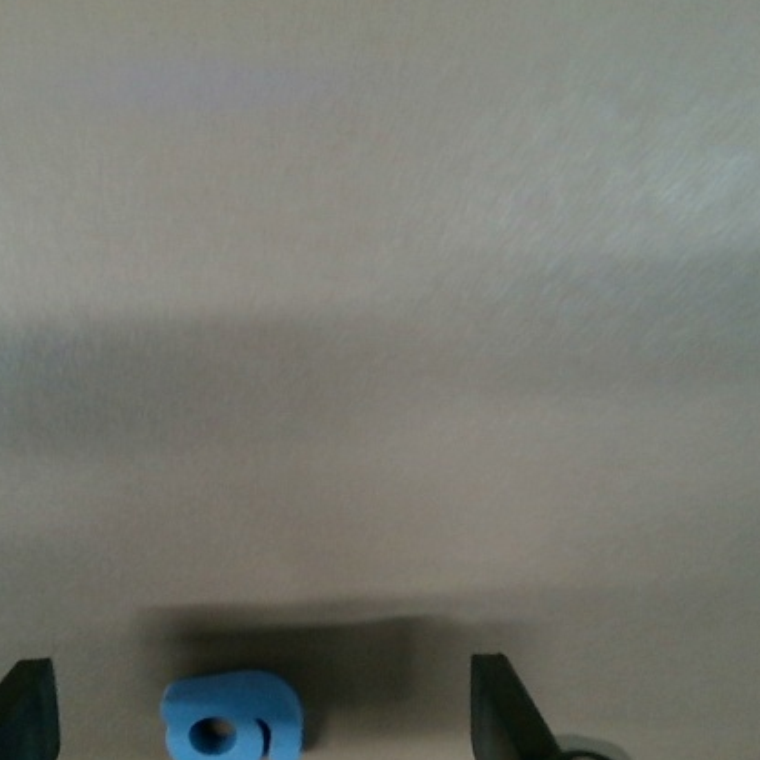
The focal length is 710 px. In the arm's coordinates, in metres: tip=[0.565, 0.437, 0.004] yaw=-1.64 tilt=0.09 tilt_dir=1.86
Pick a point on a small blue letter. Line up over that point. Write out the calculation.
Small blue letter: at (231, 726)
Spot straight below the gripper: (269, 651)
Offset right in the picture ~ -0.010 m
Offset up in the picture ~ -0.019 m
Picture right, in the arm's axes = (cos(yaw), sin(yaw)) = (cos(-1.64), sin(-1.64)) = (-0.069, -0.998)
Picture up, in the arm's axes = (-sin(yaw), cos(yaw)) = (0.998, -0.069)
Move = offset right * picture right + offset up * picture up = -0.010 * (-0.069, -0.998) + (-0.019) * (0.998, -0.069) = (-0.018, 0.011) m
Target = tip + move = (0.565, 0.437) + (-0.018, 0.011) = (0.547, 0.448) m
Length of the move = sqrt((-0.018)**2 + 0.011**2) = 0.021 m
Lined up to begin with (within 0.02 m)? 0.021 >= 0.02, so no
